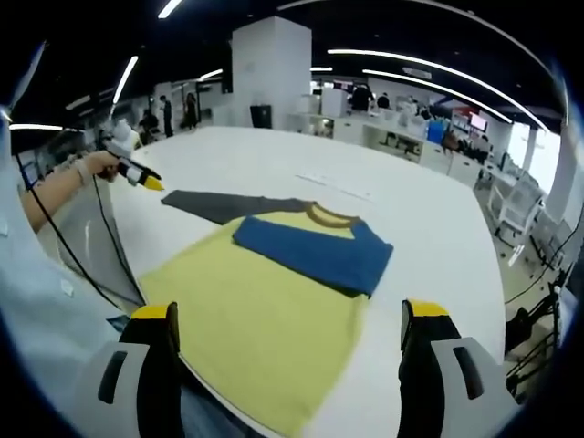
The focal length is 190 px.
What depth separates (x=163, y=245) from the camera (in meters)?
0.372

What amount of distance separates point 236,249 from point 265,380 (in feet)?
0.819

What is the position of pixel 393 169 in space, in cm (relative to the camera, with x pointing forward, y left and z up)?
(76.2, -47.2, 22.7)

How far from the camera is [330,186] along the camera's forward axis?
596 millimetres

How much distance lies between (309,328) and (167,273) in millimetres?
276

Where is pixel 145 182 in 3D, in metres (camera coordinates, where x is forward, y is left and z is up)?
(0.329, 0.310, 0.079)

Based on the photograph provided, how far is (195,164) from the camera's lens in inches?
30.92

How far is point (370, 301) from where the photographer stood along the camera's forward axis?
10.76 inches

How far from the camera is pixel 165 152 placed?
105.5cm

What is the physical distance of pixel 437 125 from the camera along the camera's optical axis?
158.3cm

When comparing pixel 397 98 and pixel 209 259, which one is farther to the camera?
pixel 397 98

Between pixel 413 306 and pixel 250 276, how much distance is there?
0.903 feet

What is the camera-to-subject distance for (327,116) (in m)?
2.306

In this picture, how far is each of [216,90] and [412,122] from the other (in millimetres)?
5479

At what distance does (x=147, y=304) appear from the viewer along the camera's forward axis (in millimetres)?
248

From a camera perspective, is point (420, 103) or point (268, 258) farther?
point (420, 103)

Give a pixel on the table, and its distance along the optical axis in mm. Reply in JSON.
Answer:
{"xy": [438, 237], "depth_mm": 390}

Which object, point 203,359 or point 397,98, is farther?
point 397,98
